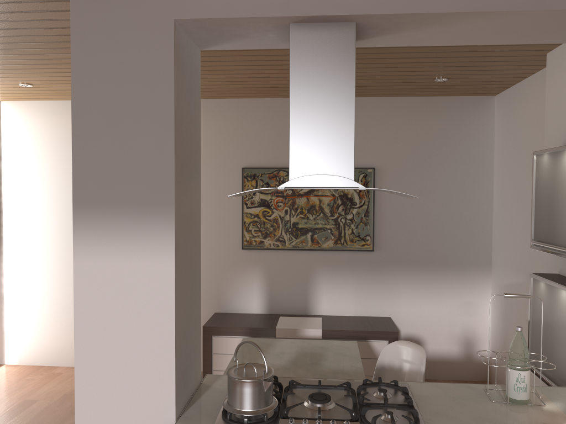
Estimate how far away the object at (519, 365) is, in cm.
206.9
